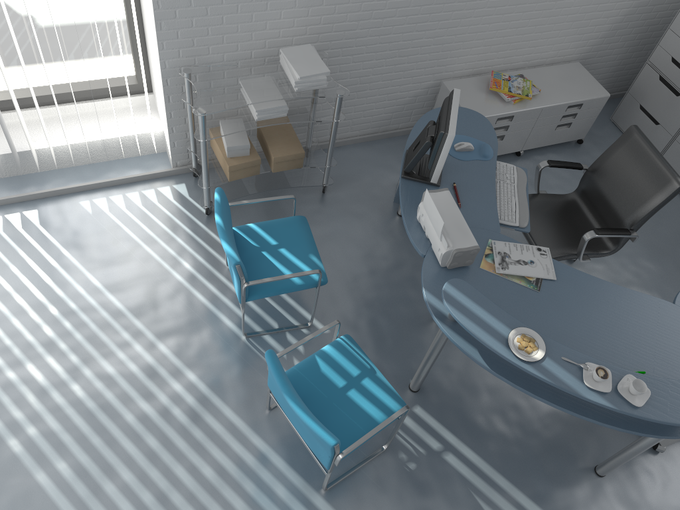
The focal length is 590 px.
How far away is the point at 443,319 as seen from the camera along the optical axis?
8.63 ft

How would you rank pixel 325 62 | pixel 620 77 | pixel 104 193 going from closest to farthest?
pixel 325 62, pixel 104 193, pixel 620 77

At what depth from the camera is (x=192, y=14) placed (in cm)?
313

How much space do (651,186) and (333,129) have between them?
1831 millimetres

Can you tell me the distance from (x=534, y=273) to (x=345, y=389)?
1067 millimetres

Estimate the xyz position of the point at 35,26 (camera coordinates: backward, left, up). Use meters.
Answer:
(-3.46, 1.79, 1.34)

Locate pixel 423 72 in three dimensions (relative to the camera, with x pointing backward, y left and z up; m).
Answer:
(-4.11, -0.58, 1.28)

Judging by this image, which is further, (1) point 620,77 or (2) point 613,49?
(1) point 620,77

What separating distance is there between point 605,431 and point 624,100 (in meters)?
2.87

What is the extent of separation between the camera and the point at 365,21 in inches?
141

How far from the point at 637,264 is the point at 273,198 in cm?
256

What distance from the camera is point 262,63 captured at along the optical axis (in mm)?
3422

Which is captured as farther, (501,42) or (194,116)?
(501,42)

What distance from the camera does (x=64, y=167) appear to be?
3.85m

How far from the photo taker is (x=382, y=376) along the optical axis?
283 centimetres

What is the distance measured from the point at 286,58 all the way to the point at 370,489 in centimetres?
234

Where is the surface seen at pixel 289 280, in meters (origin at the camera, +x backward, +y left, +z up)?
(-3.07, 0.26, -0.13)

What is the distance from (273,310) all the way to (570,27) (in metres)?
3.01

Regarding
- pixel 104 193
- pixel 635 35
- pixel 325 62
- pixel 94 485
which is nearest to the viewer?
pixel 94 485

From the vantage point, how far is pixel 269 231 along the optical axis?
3250 millimetres

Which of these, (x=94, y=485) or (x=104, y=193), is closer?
(x=94, y=485)

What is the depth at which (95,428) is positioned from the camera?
2878 millimetres

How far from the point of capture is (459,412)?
10.5 ft
